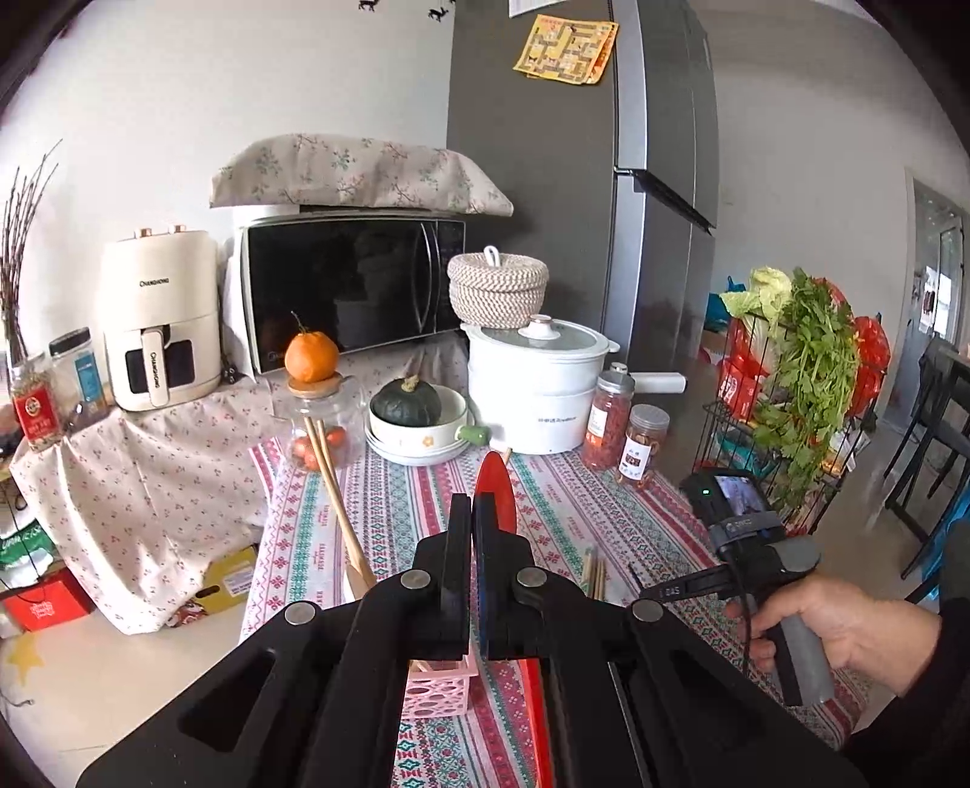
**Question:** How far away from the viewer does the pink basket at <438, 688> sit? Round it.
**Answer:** approximately 8 inches

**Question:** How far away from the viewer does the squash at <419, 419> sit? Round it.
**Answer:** approximately 21 inches

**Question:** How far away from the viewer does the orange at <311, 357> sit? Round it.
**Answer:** approximately 19 inches

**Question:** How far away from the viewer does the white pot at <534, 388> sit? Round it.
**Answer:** approximately 21 inches

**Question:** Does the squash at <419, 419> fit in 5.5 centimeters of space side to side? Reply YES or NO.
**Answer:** NO

